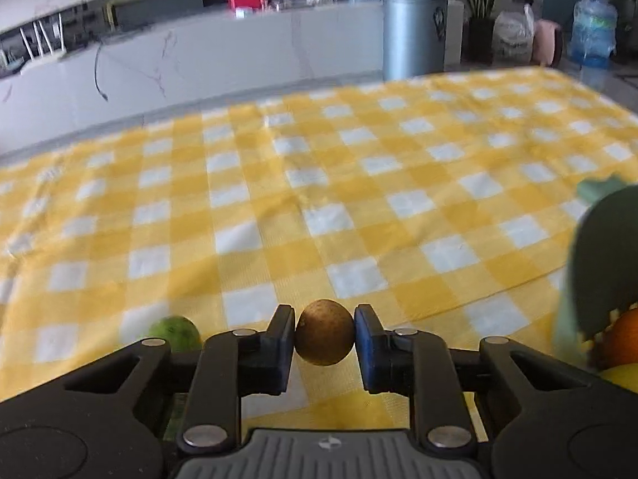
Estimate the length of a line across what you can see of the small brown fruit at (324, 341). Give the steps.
Real size ≈ 2.1 cm
Edge pixels: (324, 299), (324, 365)
Size in the image = 365 - 299 = 66 px
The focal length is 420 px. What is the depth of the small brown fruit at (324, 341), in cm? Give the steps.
Distance = focal length * real size / size in the image = 420 * 2.1 / 66 = 13.4 cm
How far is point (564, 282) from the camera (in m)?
0.122
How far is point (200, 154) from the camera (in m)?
0.363
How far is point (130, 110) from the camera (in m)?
1.432
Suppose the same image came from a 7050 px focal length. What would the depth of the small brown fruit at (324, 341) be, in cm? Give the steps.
Distance = focal length * real size / size in the image = 7050 * 2.1 / 66 = 224.3 cm
